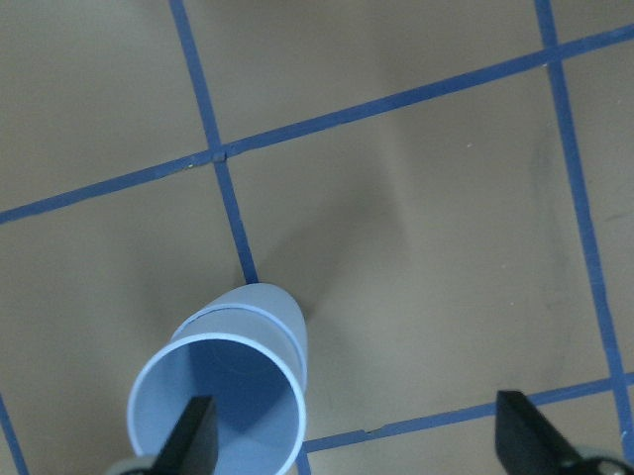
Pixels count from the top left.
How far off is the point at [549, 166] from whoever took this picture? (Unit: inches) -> 12.5 inches or so.
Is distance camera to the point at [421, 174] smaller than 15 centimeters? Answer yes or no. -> no
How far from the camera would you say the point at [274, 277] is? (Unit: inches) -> Approximately 13.6 inches.
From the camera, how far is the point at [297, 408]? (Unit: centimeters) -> Close to 23.5 centimeters.
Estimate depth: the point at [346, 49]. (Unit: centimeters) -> The camera is 32.0 centimeters from the point at [346, 49].
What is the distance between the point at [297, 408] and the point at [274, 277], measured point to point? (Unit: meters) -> It's about 0.126 meters.
